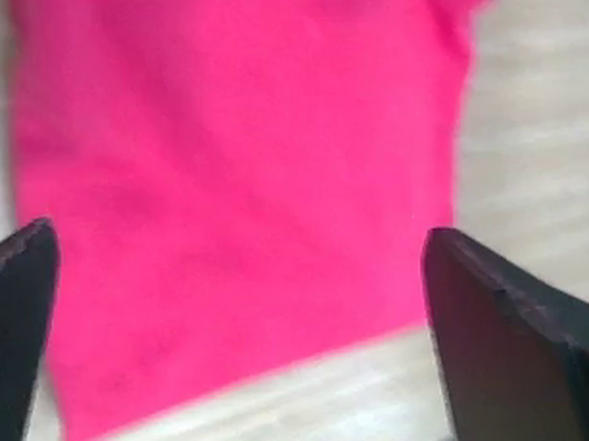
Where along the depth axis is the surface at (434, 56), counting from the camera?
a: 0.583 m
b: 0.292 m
b
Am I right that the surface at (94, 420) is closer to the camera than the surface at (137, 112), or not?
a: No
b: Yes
a
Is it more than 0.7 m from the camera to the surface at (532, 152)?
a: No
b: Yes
a
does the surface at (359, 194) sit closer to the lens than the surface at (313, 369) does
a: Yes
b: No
a
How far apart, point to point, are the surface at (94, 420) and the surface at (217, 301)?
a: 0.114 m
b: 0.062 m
b
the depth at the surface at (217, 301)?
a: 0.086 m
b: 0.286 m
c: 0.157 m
b
